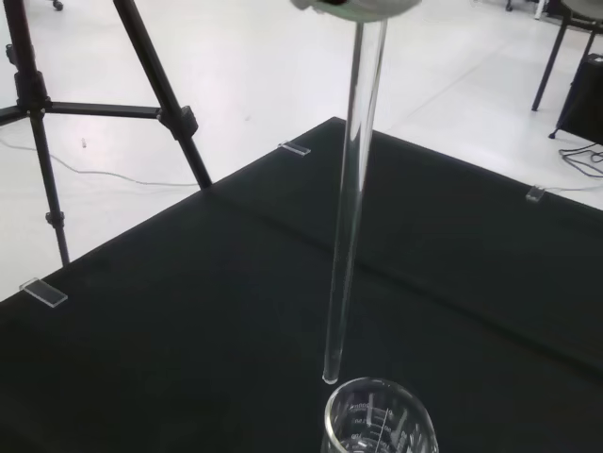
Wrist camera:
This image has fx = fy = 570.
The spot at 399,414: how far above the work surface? 7.9 cm
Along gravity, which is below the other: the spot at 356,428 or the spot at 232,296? the spot at 232,296
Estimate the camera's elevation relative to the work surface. 39.0 cm
